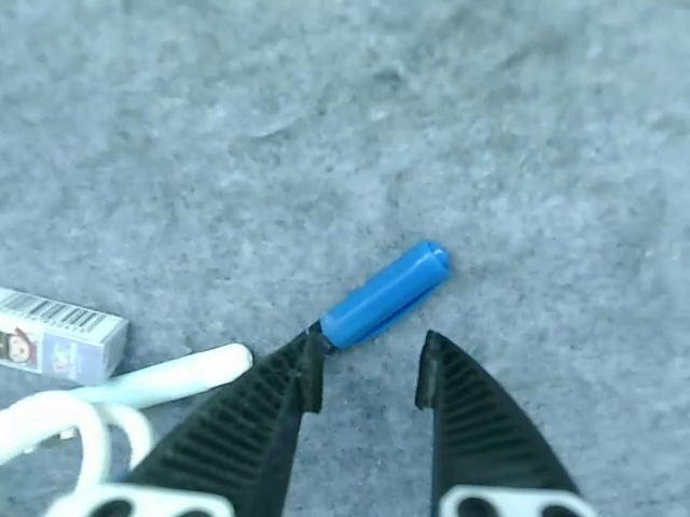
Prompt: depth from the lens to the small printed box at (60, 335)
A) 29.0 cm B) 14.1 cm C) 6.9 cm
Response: B)

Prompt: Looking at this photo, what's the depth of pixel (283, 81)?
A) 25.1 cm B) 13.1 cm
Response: B)

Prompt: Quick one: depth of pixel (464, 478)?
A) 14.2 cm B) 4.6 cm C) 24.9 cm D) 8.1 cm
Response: D)

